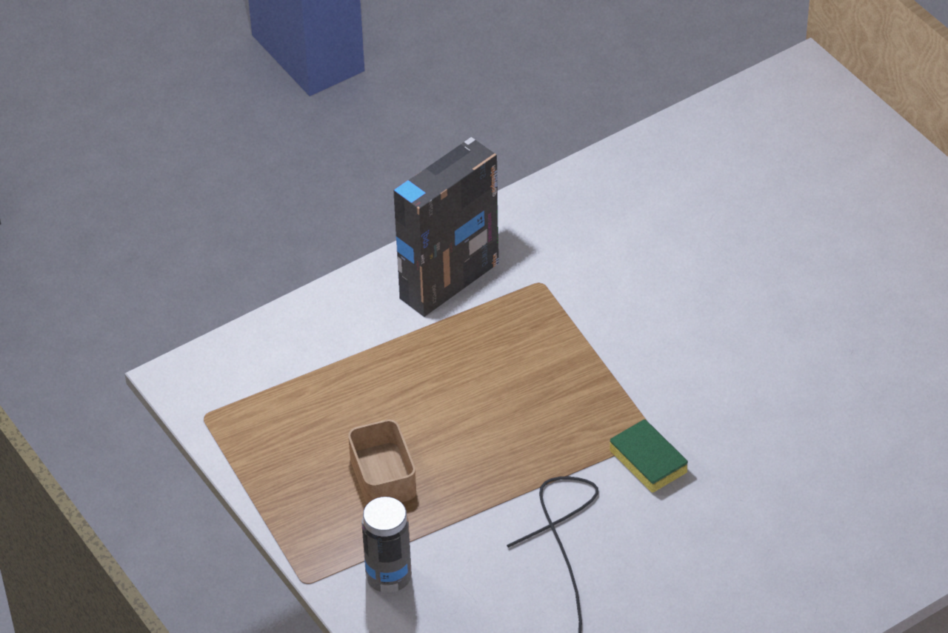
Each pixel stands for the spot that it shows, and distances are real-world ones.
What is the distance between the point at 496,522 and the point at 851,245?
77.7cm

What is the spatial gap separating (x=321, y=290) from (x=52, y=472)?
3.748 ft

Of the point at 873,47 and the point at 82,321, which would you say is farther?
the point at 82,321

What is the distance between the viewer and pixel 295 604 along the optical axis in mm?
5064

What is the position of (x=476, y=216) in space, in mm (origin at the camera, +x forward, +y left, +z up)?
(4252, -4, 152)

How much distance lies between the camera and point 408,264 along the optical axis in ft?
13.927

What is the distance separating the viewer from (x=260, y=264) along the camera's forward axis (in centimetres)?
564.2

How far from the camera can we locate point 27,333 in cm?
552.6

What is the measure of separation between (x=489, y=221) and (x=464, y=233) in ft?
0.179

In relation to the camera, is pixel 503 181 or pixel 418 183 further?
pixel 503 181

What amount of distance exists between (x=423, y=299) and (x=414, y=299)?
26mm

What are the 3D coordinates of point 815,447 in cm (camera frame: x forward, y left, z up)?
(411.0, -50.0, -19.1)

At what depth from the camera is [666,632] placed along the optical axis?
3.889 metres

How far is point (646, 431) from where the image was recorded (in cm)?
410.0

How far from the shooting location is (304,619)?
5.041m

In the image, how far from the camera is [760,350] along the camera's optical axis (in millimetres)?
4242
